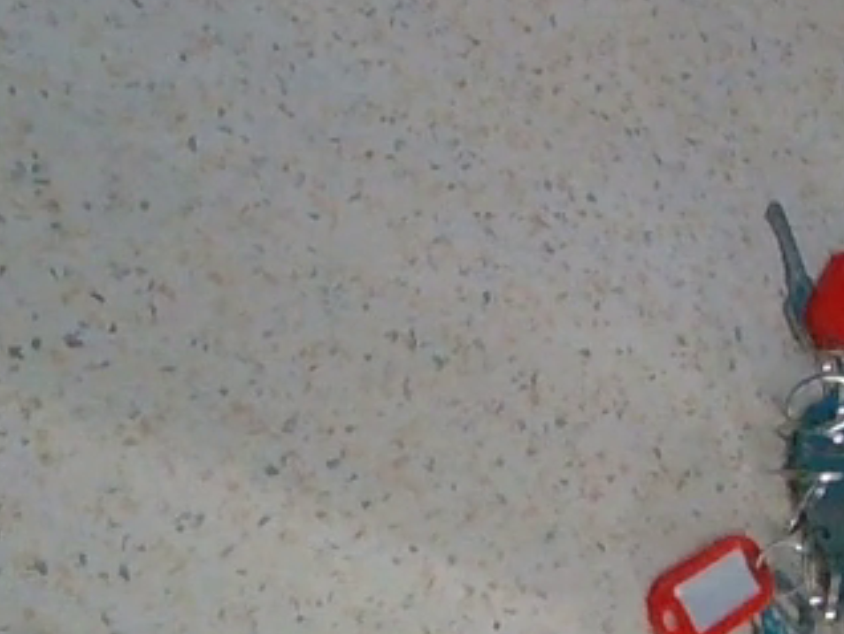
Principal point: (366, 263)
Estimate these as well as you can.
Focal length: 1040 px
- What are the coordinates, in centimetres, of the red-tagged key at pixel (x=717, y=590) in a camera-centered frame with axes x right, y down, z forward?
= 10.0, 9.3, 29.3
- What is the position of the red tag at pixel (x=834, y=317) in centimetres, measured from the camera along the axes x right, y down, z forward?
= 16.0, 1.8, 35.1
